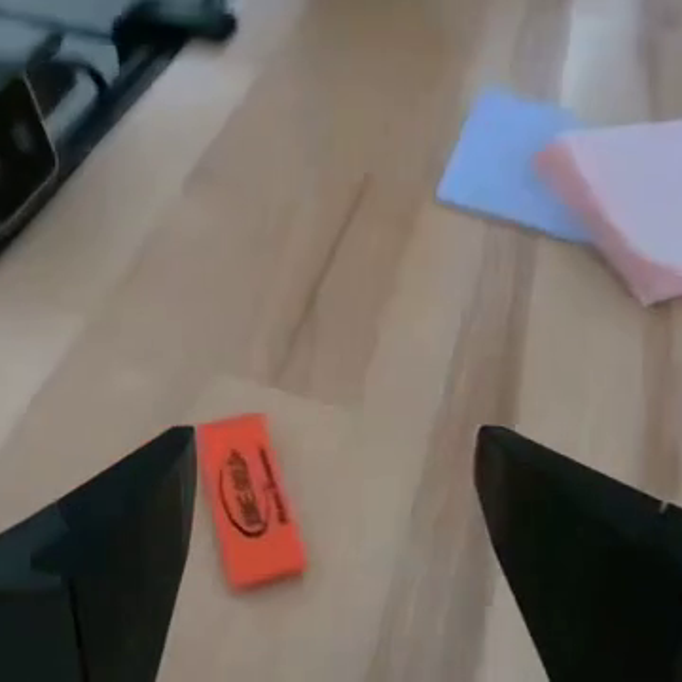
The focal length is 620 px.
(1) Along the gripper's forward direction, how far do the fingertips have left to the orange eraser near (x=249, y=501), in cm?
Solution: 4.1 cm
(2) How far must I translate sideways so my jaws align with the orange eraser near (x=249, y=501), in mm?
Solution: Left: 18 mm
